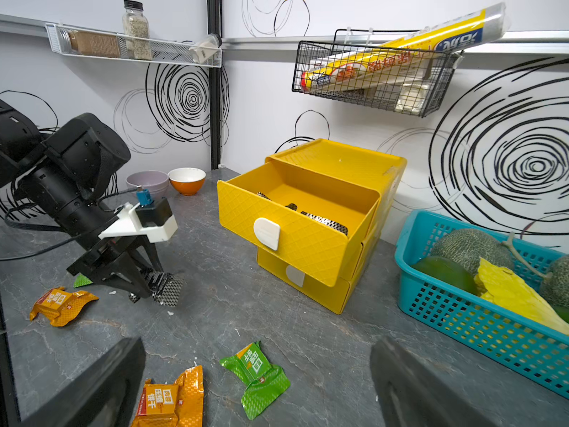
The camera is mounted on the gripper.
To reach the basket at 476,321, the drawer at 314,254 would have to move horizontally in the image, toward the right.
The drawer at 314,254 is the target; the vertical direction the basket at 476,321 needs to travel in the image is up.
